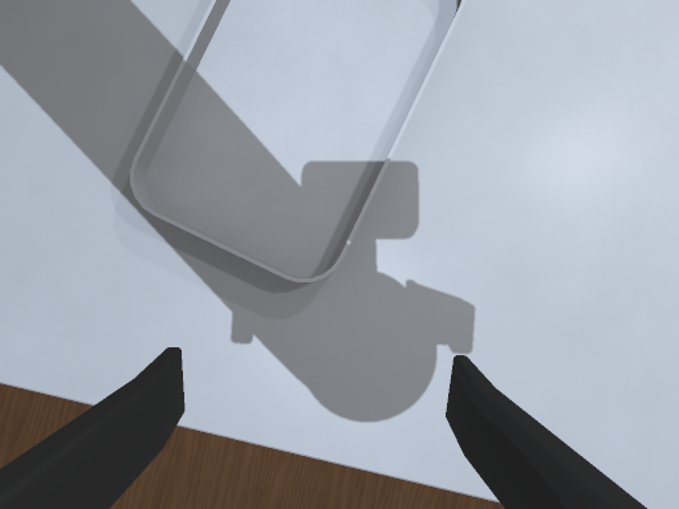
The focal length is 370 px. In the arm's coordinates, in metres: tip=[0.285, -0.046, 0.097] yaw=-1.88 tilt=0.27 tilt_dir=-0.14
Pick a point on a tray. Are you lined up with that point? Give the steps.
Tray: at (288, 123)
Spot straight below the gripper: (330, 319)
Offset right in the picture ≈ -0.032 m
Offset up in the picture ≈ 0.125 m
Picture right, in the arm's axes = (cos(yaw), sin(yaw)) = (cos(-1.88), sin(-1.88)) = (-0.304, -0.953)
Picture up, in the arm's axes = (-sin(yaw), cos(yaw)) = (0.953, -0.304)
Move = offset right * picture right + offset up * picture up = -0.032 * (-0.304, -0.953) + 0.125 * (0.953, -0.304) = (0.129, -0.008) m
New position = tip + move = (0.285, -0.046) + (0.129, -0.008) = (0.414, -0.054) m
Length of the move = sqrt(0.129^2 + (-0.008)^2) = 0.129 m
Lined up (within 0.02 m)? 0.129 >= 0.02, so no
